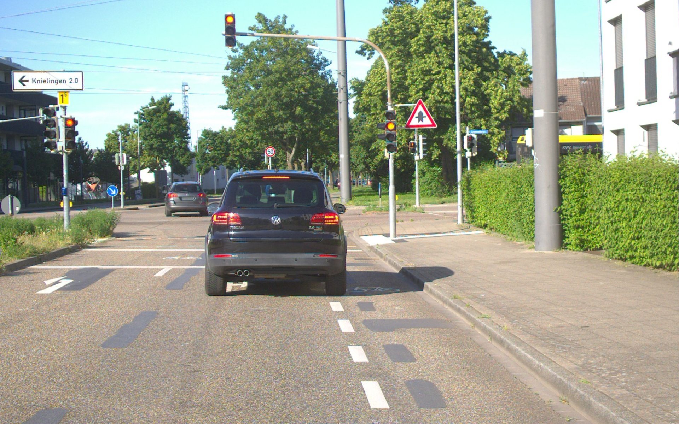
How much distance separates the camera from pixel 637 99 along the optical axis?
2999 cm

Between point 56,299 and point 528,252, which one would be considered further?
point 528,252

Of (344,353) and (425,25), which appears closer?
(344,353)

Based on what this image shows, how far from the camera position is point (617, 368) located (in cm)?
914

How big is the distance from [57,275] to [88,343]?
826 cm

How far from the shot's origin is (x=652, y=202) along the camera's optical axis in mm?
17465

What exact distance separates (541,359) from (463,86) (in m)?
50.9

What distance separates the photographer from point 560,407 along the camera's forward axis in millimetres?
8265

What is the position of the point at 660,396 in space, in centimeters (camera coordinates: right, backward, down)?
(210, -785, 122)

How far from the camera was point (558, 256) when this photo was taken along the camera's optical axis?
21.4 meters

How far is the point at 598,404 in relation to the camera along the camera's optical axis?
778cm

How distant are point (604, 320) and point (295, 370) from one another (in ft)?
11.7

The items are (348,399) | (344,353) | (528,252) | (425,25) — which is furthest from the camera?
(425,25)

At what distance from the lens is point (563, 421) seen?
306 inches

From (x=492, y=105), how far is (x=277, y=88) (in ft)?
67.3

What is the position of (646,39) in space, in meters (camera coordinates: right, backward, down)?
(7.45, -29.17, -4.04)

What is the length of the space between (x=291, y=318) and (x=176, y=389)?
463 centimetres

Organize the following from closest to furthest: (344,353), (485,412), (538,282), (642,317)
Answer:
(485,412) → (344,353) → (642,317) → (538,282)

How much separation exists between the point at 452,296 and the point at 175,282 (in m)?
5.09

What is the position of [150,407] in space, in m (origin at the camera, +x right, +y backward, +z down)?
(-1.26, -8.19, 1.34)

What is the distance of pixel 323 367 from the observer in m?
9.87

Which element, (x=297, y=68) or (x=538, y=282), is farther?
(x=297, y=68)

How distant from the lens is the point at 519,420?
7827 mm
